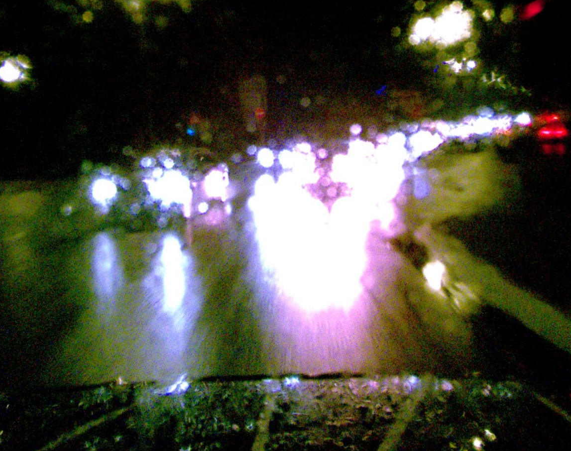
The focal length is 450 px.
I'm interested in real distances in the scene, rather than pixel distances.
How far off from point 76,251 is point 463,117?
3486 centimetres

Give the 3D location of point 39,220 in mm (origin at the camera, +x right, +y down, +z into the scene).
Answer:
(-6126, -188, 11362)

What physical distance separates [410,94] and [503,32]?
21211 millimetres

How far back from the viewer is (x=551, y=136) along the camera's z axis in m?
38.3

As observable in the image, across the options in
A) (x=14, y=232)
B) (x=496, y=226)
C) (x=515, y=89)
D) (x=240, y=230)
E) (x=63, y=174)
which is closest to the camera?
(x=515, y=89)

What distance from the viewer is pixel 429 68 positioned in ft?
84.5

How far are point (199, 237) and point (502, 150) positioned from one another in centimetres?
530

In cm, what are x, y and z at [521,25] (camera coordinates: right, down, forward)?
(343, -288, 618)

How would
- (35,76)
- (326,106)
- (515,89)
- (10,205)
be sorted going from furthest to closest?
(326,106) → (35,76) → (10,205) → (515,89)

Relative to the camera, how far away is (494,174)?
16451 mm

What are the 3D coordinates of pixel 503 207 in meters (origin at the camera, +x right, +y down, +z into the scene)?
(4.58, -0.42, 9.61)

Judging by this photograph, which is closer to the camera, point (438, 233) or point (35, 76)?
point (438, 233)

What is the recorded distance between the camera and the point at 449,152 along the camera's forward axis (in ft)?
97.5

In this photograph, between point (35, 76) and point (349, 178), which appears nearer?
point (349, 178)

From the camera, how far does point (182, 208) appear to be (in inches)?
379

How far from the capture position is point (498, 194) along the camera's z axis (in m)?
11.4

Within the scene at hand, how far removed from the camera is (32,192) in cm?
1999

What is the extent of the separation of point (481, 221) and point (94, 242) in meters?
7.05

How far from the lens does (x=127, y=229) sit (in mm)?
9033

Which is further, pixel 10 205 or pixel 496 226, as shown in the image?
pixel 10 205

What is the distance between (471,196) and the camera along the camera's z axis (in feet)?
38.2

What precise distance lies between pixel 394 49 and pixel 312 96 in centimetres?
3683

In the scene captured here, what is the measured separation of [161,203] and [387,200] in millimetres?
5759
